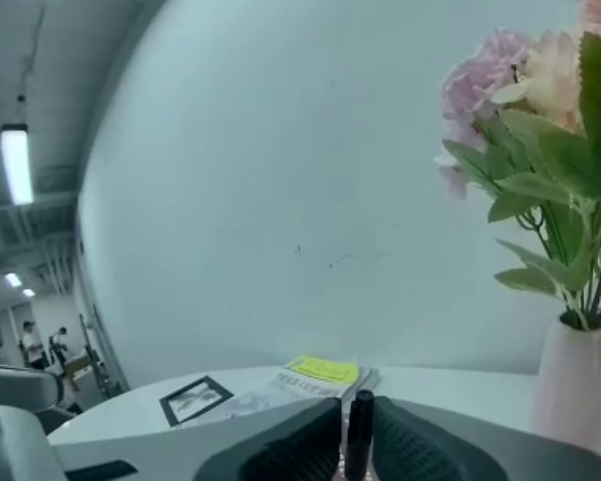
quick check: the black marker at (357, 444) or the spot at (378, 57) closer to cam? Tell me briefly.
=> Going with the black marker at (357, 444).
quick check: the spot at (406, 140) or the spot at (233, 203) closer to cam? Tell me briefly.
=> Going with the spot at (406, 140).
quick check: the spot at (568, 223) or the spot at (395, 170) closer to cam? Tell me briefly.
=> Going with the spot at (568, 223).
